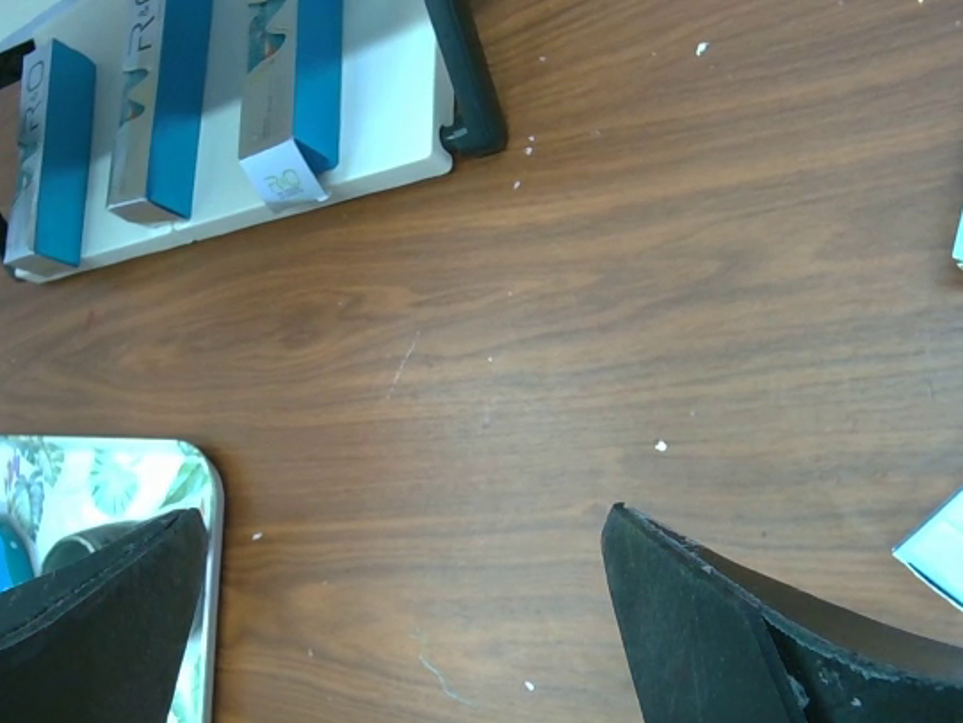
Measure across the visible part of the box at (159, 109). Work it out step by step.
Physical size ≈ 5.4 cm
Opposite edges: (121, 106), (200, 114)
Size in pixels = sqrt((200 - 121)^2 + (114 - 106)^2) = 79 px
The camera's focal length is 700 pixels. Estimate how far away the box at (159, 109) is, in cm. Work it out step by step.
Distance = focal length * physical size / size in pixels = 700 * 5.4 / 79 = 47.8 cm
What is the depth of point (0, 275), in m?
0.720
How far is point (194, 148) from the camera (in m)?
0.504
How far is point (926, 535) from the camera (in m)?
0.243
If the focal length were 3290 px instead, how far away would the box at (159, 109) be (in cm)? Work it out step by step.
Distance = focal length * physical size / size in pixels = 3290 * 5.4 / 79 = 224.9 cm
